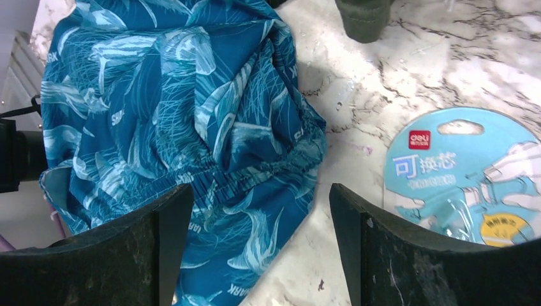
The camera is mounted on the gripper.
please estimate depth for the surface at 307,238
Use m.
0.211 m

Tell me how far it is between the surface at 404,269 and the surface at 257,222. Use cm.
16.1 cm

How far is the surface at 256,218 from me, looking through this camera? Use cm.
22.0 cm

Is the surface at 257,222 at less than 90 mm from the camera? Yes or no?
no

